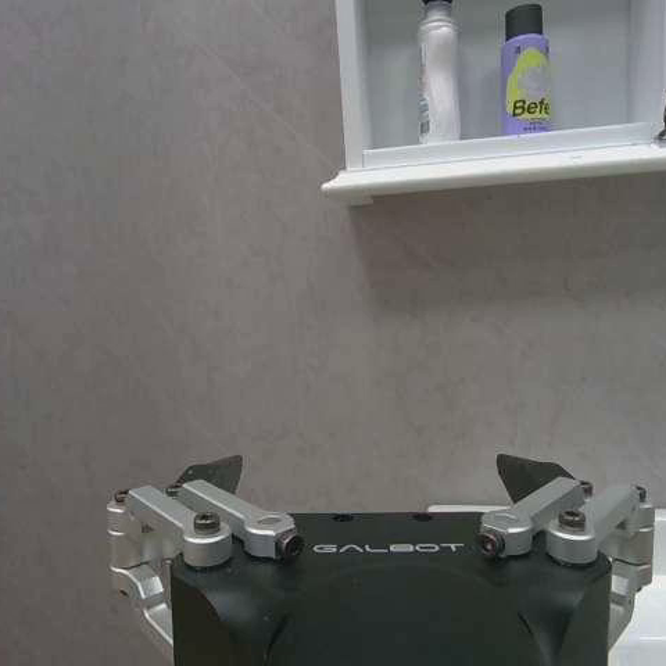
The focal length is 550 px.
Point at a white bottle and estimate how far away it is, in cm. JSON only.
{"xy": [440, 97], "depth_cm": 53.3}
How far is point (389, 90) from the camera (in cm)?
60.5
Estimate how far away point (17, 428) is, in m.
0.782
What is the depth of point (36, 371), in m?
0.761
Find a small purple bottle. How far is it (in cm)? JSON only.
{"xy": [526, 49], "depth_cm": 51.0}
